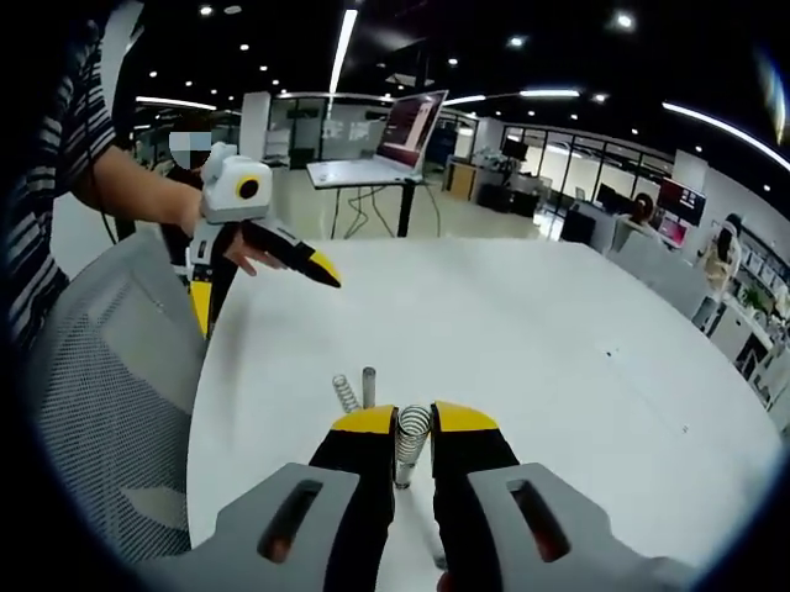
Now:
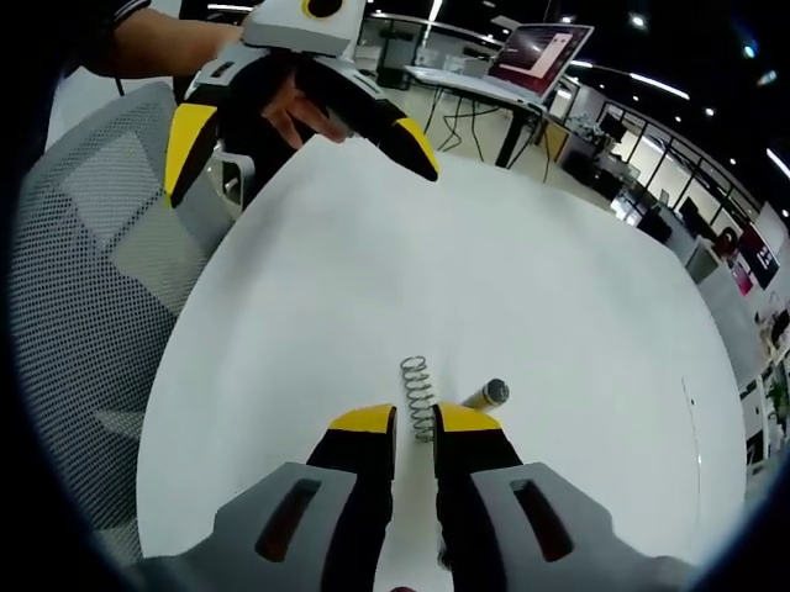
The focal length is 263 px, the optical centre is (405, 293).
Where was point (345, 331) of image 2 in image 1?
[302, 377]
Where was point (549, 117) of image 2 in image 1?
[454, 161]
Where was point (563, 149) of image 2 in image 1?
[473, 186]
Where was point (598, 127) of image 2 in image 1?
[501, 154]
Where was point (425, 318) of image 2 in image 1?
[346, 361]
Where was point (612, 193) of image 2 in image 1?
[530, 209]
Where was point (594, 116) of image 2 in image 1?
[496, 144]
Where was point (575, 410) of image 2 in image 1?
[462, 389]
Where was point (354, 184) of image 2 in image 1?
[288, 289]
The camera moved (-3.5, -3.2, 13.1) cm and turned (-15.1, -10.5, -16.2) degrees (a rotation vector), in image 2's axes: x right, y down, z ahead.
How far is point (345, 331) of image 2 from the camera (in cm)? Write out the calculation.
In image 1: (302, 377)
Lens distortion: too large to triangulate
Depth ≈ 16.2 cm
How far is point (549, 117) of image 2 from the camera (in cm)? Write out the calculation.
In image 1: (454, 161)
Lens distortion: too large to triangulate
Depth ≈ 386.0 cm
